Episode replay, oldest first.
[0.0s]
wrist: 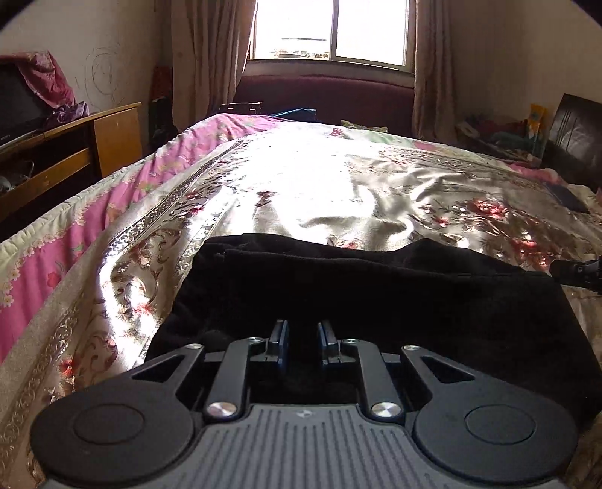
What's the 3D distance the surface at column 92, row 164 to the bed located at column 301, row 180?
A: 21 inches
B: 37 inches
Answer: B: 37 inches
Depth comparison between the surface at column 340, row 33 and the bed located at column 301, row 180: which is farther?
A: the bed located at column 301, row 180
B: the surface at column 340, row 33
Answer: B: the surface at column 340, row 33
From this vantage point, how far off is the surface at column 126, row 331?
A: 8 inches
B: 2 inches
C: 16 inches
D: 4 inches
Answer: A: 8 inches
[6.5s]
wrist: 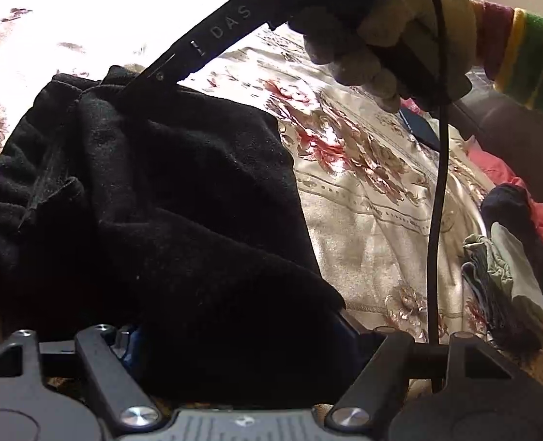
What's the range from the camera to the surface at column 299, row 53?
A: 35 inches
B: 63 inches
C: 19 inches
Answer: A: 35 inches
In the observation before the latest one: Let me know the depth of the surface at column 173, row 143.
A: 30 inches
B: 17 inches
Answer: A: 30 inches
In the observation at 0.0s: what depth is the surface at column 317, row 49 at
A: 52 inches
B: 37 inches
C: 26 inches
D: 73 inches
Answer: D: 73 inches
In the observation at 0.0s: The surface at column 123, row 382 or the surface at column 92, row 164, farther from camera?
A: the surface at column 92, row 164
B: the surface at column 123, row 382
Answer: A: the surface at column 92, row 164
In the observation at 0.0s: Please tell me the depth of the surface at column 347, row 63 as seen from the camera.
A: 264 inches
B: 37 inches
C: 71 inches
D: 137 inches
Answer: C: 71 inches
